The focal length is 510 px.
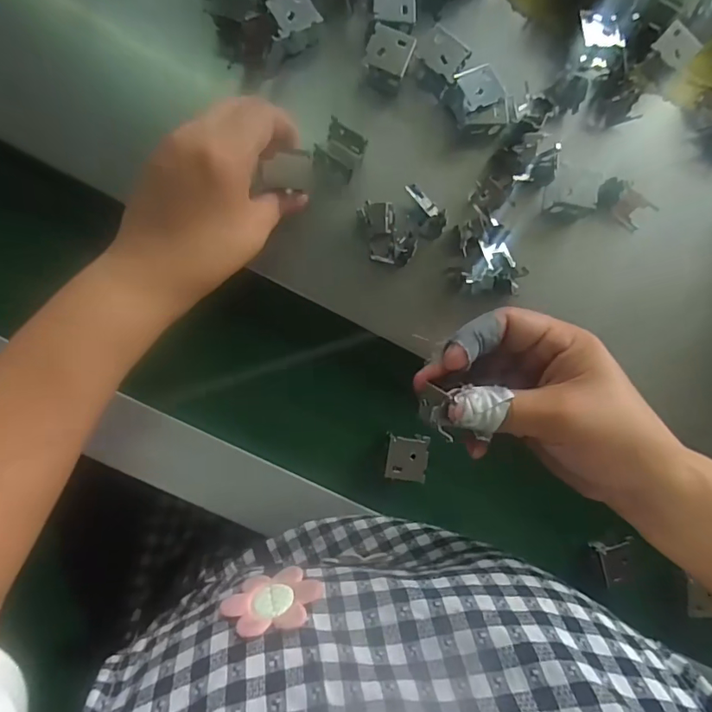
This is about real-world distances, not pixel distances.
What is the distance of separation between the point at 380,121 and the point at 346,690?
0.347 meters

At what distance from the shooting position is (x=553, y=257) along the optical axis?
391 millimetres

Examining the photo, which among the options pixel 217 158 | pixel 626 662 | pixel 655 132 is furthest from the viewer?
pixel 655 132

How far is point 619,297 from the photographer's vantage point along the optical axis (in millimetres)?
403

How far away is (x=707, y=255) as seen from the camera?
406 mm

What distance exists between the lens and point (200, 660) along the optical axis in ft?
0.646

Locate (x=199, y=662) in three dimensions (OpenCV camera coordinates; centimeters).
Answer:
(-6.0, 11.8, 19.6)

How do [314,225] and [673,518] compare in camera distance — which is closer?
[673,518]

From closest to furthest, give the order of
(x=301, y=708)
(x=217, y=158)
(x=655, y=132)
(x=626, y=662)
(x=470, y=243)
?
(x=301, y=708)
(x=626, y=662)
(x=217, y=158)
(x=470, y=243)
(x=655, y=132)

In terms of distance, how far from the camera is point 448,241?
0.374 metres

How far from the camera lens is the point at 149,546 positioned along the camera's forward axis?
1.433ft

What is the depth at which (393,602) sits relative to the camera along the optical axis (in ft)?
0.728

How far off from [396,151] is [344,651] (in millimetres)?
319

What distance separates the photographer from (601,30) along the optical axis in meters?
0.375

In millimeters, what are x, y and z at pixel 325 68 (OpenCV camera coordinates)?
(-22, -206, 365)

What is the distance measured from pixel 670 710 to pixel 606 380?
130 mm

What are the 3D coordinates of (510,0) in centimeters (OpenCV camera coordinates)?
(11.8, -27.3, 39.1)

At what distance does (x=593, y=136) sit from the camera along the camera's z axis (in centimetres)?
39.3

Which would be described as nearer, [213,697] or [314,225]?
[213,697]

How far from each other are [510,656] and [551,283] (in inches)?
10.93

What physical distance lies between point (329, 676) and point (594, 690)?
9.8 cm

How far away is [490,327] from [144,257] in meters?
0.170

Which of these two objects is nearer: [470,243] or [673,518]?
[673,518]
